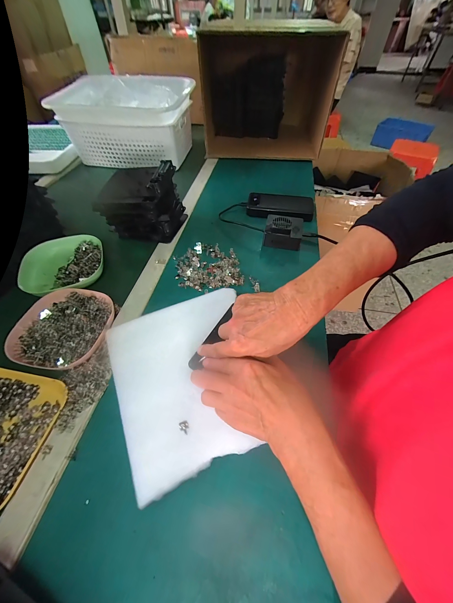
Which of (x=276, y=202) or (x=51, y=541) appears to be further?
(x=276, y=202)

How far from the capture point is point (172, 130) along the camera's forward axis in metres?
0.639

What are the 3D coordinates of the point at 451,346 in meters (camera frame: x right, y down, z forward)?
(0.179, 0.035, 0.185)

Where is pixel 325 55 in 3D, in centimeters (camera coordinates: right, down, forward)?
(30.5, -75.9, 71.5)

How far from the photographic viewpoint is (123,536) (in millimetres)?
229

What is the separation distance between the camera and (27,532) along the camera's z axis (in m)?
0.229

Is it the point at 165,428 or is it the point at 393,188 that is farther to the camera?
the point at 393,188

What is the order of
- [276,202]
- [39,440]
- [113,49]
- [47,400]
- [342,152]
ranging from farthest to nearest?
[342,152]
[113,49]
[276,202]
[47,400]
[39,440]

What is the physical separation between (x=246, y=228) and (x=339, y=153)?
932 millimetres

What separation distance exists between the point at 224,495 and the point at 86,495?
14.6 cm

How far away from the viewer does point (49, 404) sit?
0.308m

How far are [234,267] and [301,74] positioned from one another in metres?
0.798

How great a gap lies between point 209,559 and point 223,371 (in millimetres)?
171

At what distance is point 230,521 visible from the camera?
0.774 feet

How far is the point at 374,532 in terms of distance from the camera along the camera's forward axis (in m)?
0.181

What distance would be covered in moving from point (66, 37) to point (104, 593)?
2816 mm

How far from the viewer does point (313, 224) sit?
0.548 metres

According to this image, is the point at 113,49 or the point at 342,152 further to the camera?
the point at 342,152

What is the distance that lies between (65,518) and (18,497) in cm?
5.7

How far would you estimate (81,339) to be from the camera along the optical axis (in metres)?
0.341

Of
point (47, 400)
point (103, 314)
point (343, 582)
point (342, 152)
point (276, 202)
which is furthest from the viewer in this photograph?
point (342, 152)

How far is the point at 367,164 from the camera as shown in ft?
3.668

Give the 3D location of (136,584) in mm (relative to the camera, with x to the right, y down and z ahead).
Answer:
(-81, 256, 210)
